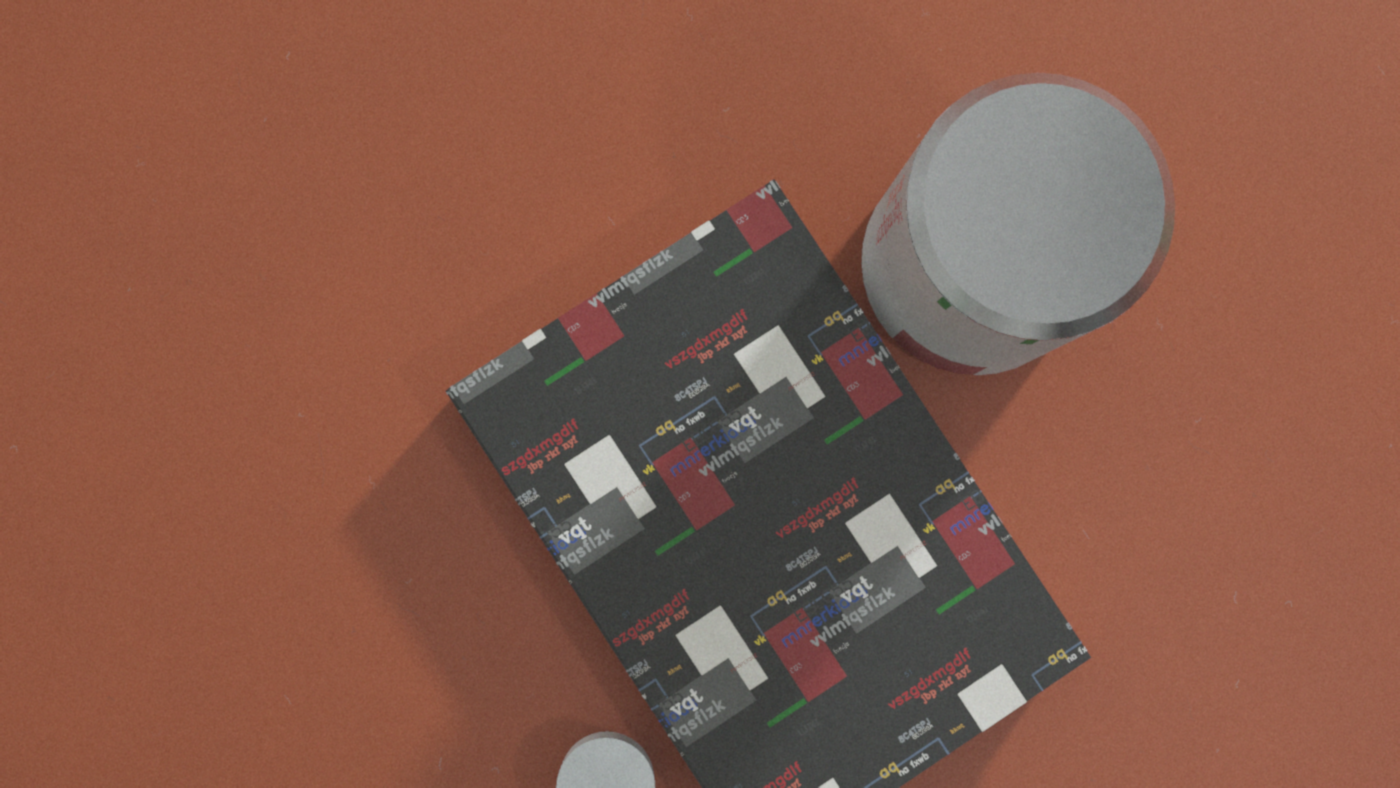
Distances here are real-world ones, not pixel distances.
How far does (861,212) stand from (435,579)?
0.603 feet

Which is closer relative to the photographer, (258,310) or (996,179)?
(996,179)

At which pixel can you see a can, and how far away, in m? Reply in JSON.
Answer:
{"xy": [1018, 225], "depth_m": 0.504}

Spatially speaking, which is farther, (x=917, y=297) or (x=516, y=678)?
(x=516, y=678)

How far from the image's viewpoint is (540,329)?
58.2 centimetres

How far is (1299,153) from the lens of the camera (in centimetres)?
62.1

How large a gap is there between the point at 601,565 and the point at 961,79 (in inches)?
7.94

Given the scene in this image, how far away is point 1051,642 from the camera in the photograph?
57.9cm

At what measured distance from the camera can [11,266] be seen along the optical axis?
603mm

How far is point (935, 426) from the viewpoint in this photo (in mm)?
584

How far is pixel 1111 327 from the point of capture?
614mm

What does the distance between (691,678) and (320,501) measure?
0.439 ft

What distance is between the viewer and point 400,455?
602 mm

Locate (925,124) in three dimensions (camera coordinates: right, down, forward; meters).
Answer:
(0.075, -0.090, 0.617)

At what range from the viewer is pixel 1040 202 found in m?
0.504

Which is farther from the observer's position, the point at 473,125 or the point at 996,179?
the point at 473,125

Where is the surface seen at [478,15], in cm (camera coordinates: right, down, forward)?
(-7.3, -12.5, 61.5)

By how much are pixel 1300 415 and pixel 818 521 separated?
168mm
